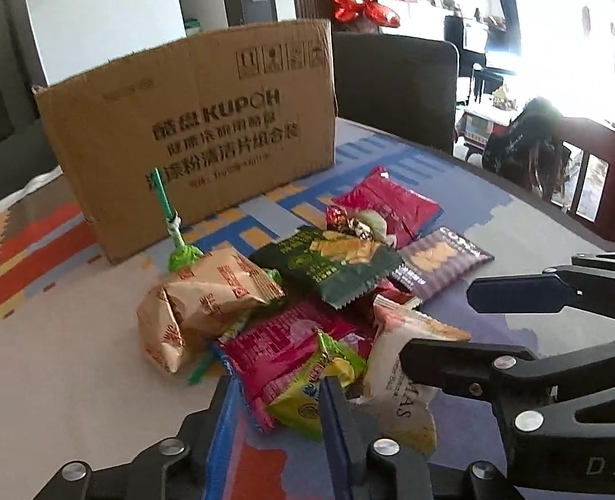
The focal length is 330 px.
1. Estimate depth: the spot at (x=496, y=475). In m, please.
0.058 metres.
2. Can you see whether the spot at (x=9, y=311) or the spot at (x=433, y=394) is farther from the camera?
The spot at (x=9, y=311).
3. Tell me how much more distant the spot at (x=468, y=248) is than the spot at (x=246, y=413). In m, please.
0.075 metres.
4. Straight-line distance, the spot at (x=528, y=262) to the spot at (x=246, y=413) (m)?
0.223 metres.
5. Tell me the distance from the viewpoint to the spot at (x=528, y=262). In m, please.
0.212 metres.
